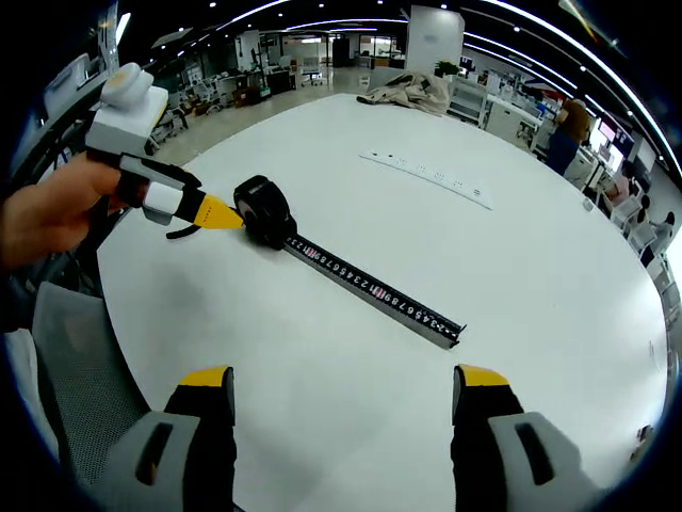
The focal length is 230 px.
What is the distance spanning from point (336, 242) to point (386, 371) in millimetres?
176

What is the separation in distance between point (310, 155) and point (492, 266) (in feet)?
1.367

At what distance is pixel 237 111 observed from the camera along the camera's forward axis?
3174mm

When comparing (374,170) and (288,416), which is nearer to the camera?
(288,416)

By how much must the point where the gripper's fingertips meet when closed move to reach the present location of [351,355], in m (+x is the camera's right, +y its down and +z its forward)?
(0.002, 0.033, 0.092)

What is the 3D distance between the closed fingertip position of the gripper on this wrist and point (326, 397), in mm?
98

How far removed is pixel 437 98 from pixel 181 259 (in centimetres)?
106.4

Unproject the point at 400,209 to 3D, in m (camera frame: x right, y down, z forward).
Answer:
(0.088, -0.085, 0.345)

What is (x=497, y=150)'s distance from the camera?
0.557 m

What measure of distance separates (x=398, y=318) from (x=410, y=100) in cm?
94.3

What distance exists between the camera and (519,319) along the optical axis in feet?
0.766

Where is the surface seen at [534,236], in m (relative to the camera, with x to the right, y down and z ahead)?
(0.373, -0.053, 0.326)

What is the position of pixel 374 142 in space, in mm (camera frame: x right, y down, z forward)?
(73, -297, 498)

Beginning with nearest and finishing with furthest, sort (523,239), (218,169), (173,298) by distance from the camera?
(173,298), (523,239), (218,169)

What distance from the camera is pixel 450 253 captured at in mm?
295

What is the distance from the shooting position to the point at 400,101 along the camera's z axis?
743mm

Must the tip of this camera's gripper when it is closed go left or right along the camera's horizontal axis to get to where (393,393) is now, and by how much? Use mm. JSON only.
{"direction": "right", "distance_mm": 44}

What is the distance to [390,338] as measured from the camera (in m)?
0.228

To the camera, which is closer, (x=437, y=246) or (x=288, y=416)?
(x=288, y=416)

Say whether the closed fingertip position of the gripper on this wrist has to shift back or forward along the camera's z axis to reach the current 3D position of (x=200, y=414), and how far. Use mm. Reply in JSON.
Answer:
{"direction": "back", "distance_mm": 67}

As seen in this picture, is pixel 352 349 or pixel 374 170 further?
pixel 374 170

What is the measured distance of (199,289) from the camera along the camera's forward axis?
25.8 centimetres

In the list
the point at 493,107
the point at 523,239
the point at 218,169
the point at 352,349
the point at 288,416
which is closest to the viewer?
the point at 288,416

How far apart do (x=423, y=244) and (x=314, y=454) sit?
29.0 centimetres

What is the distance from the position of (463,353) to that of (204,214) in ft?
0.969

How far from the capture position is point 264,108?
3.064 meters

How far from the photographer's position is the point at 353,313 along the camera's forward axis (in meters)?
0.246
